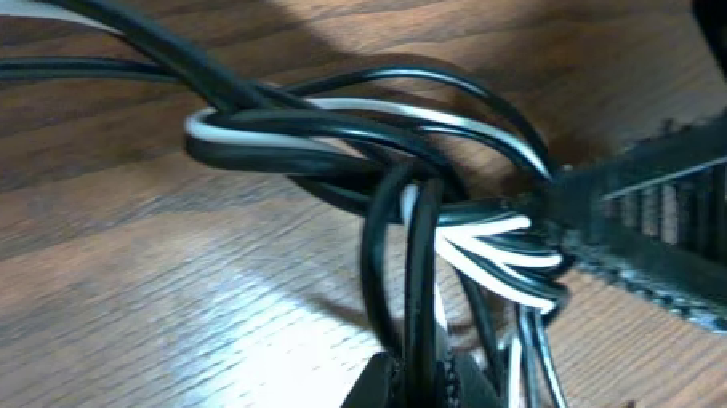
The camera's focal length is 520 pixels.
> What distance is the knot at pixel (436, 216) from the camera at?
It's roughly 10.7 centimeters from the lens.
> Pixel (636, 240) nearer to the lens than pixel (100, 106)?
Yes
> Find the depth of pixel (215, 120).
Its depth is about 13.1 centimeters.
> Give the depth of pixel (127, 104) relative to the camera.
Roughly 14.0 centimeters from the viewpoint.
